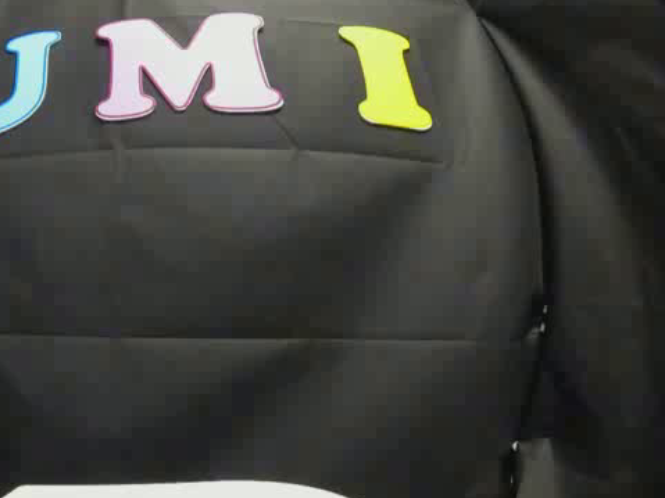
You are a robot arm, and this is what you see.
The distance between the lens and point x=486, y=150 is 37.6 in.
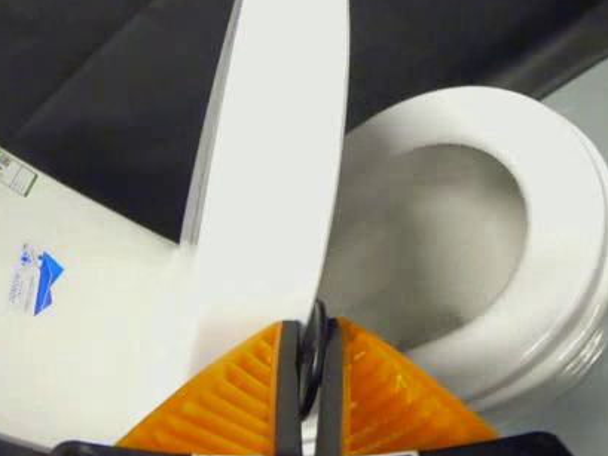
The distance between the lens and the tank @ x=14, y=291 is 15.8 in.
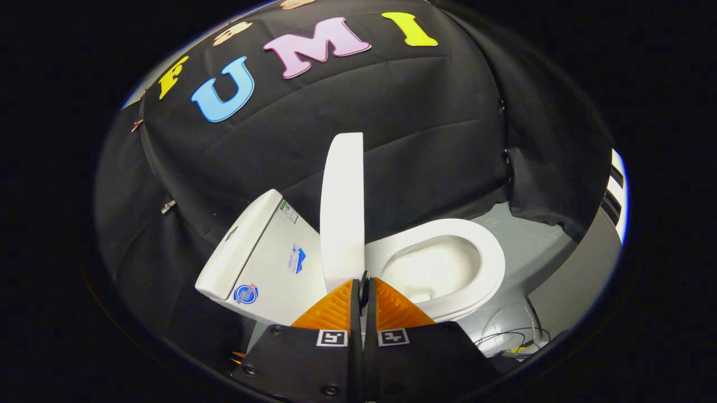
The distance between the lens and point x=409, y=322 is 3.1 in.
